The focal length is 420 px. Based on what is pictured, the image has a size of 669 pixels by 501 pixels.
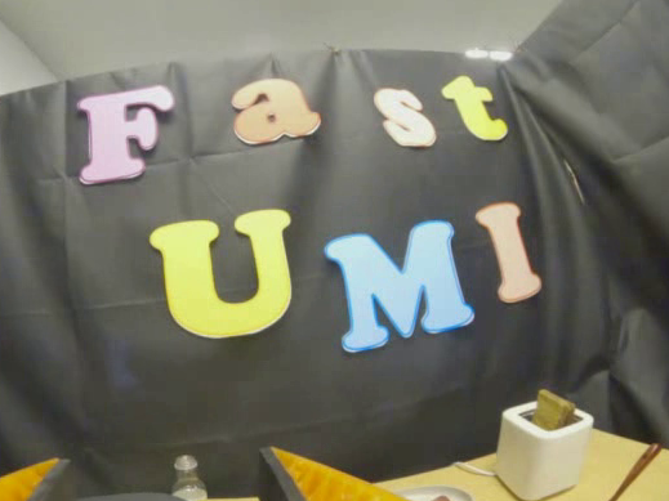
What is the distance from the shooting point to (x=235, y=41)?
2590 mm

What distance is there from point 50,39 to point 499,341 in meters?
3.29

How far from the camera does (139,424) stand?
82.4 cm

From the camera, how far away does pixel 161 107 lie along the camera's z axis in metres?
1.09

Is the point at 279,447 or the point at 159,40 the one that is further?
the point at 159,40

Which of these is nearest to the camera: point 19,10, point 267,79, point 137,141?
point 137,141

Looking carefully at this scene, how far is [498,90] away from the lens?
1351 millimetres

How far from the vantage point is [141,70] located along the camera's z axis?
1.14 m

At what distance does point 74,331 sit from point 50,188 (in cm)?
48.3

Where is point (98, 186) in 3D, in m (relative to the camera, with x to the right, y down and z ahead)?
(-0.634, -0.208, 0.977)

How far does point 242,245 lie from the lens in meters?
1.00

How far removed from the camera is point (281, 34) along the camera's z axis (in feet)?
8.45

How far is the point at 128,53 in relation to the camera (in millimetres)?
2467

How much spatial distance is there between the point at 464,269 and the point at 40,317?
1129 mm

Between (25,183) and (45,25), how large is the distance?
2143mm

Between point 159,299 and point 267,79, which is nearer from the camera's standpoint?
point 159,299

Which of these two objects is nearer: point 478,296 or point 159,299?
point 159,299

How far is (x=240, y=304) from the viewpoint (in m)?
0.94

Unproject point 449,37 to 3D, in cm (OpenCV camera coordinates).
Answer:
(101.9, -168.5, 261.6)

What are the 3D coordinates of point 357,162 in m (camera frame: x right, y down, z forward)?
(0.075, -0.271, 1.136)

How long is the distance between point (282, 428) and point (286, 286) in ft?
1.27

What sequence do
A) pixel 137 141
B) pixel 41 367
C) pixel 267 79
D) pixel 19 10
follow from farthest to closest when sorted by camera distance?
pixel 19 10, pixel 267 79, pixel 137 141, pixel 41 367

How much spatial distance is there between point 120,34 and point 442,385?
3.00m
